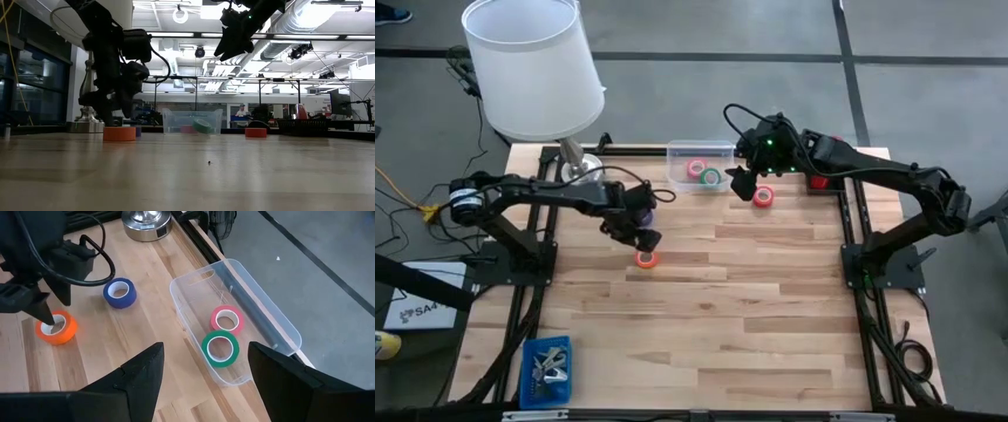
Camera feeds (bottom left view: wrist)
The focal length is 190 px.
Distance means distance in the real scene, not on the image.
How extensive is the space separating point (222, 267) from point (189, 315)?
0.114 metres

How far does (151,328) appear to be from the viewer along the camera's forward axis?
14.48 inches

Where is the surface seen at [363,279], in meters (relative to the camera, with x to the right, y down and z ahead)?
(1.420, -0.304, 1.544)

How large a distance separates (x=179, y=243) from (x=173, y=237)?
0.028 m

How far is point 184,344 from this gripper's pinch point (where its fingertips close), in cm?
24.8

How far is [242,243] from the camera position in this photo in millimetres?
1715

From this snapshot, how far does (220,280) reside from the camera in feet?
1.384

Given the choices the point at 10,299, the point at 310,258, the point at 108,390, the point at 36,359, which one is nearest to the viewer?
the point at 108,390

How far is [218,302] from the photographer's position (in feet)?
1.300

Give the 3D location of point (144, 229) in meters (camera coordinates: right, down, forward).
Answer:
(-0.112, -0.212, 0.456)

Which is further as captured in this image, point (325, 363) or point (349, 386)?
point (325, 363)

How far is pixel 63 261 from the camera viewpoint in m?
0.259

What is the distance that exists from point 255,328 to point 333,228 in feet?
7.072

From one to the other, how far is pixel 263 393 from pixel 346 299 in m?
1.795

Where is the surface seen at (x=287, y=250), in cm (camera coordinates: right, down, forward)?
(86.3, -59.4, 168.7)

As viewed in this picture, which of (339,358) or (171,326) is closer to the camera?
(171,326)

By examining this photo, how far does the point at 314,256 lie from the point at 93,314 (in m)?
1.889

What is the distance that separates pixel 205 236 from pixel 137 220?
0.172m

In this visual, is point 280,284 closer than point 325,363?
No

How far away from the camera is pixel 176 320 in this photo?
37.7 cm

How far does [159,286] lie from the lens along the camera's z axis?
1.363 ft

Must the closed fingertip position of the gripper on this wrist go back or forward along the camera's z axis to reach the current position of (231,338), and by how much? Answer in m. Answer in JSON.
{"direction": "forward", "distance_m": 0.199}

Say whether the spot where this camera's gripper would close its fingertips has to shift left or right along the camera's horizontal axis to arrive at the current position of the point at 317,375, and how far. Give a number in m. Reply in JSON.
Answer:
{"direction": "right", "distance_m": 0.034}

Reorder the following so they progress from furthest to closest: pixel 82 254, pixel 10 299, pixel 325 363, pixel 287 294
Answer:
pixel 287 294
pixel 325 363
pixel 82 254
pixel 10 299

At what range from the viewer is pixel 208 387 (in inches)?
12.51

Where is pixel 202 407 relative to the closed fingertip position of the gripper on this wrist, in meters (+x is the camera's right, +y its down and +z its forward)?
(0.008, 0.128, 0.194)

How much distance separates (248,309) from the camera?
0.374 metres
